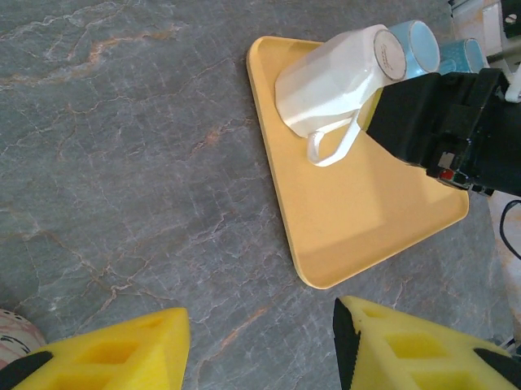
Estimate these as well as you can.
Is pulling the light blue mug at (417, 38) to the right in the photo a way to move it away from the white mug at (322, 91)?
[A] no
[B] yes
[B] yes

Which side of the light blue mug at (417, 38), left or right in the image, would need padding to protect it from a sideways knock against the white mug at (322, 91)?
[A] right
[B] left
[B] left

